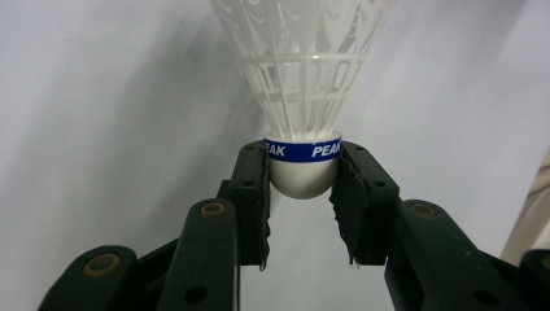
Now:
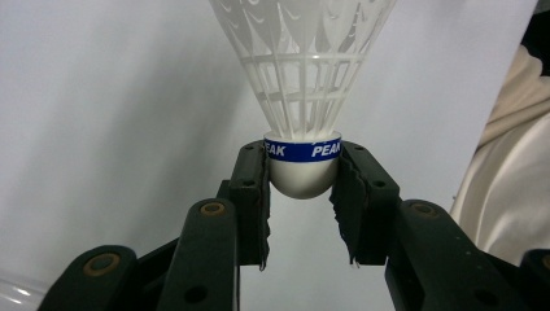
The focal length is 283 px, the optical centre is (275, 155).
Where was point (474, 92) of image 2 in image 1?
[514, 154]
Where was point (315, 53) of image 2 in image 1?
moved
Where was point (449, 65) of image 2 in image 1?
[484, 121]
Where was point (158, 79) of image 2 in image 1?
[109, 150]
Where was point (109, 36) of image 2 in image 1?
[43, 96]
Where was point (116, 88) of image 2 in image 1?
[53, 164]
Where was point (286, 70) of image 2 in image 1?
moved
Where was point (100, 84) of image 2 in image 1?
[32, 159]
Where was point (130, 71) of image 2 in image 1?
[71, 141]
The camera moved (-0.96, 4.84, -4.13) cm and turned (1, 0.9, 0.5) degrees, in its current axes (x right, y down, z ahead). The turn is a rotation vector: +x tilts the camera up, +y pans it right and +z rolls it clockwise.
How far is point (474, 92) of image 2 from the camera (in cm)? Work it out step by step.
Match in image 1: (514, 154)
Lens distortion: small
With the camera's turn undone = (514, 154) rotated by (-1, -0.9, -0.5) degrees = (506, 157)
Disparity in y = 157 - 92 = 65 px
Pixels from centre = 157 - 155 = 2 px
Depth = (focal length * move down - pixels from centre * move ahead) / disparity = (283 * 4.84 - 2 * (-4.13)) / 65 = (1369.72 - (-8.26)) / 65 = 1377.98 / 65 = 21.2 cm
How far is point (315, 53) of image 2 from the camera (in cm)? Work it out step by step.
Match in image 1: it moved, so can't triangulate
Depth ~ 6.5 cm
